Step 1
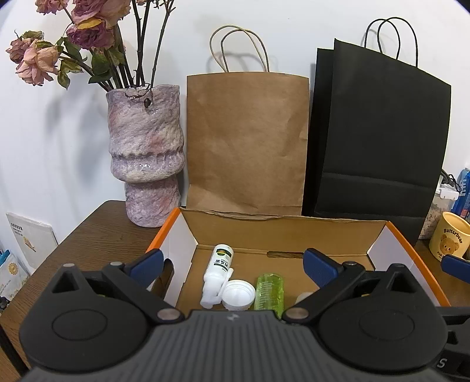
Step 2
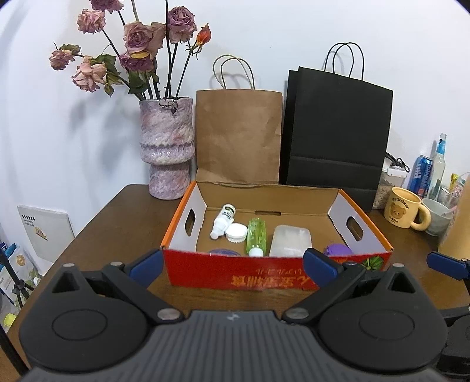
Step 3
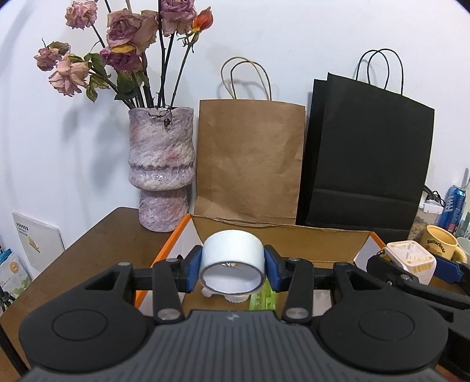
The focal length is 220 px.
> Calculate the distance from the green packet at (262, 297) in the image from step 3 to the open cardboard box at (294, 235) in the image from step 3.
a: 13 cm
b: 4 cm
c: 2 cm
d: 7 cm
a: 13 cm
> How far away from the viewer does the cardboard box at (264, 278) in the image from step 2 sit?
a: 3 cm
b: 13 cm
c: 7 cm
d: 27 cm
d: 27 cm
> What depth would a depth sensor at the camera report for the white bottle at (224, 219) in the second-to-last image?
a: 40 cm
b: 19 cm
a: 40 cm
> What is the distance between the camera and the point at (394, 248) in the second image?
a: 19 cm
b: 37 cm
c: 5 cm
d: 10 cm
b: 37 cm
